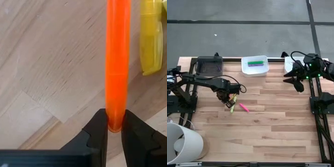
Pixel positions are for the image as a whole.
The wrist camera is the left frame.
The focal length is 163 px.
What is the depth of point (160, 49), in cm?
10.5
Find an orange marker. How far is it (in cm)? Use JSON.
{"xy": [117, 58], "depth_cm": 8.3}
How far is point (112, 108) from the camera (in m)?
0.092
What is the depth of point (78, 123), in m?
0.136
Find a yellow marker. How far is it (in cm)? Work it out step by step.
Position in the image: (150, 39)
Endpoints: (139, 36), (162, 36)
Size in pixels = 162 − 139 = 23 px
Real size ≈ 1.4 cm
Distance = focal length × real size / size in pixels = 163 × 1.4 / 23 = 9.9 cm
